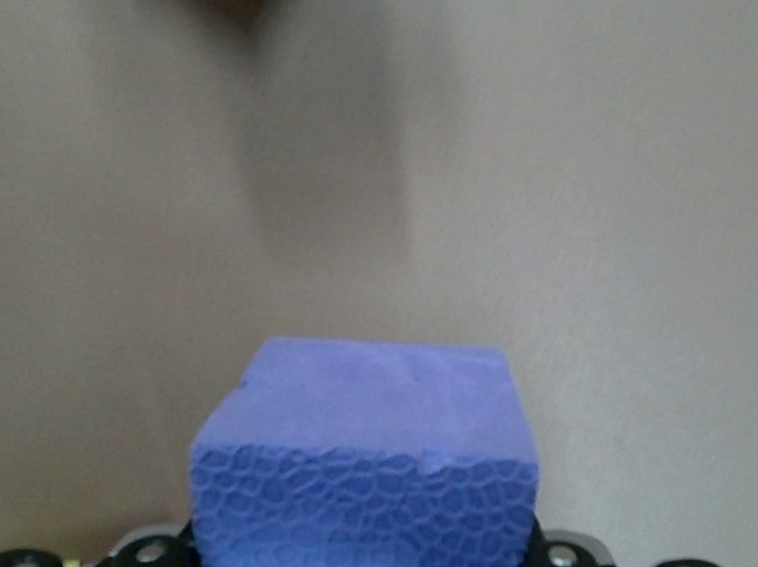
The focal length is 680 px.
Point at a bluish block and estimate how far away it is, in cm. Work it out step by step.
Position in the image: (364, 471)
Edge pixels: (192, 505), (533, 505)
Size in the image = 533 - 192 = 341 px
True size ~ 5.9 cm
Distance = focal length * true size / size in the image = 680 * 5.9 / 341 = 11.8 cm
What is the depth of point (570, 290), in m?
0.298
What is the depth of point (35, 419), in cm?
31.9
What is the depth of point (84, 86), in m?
0.283
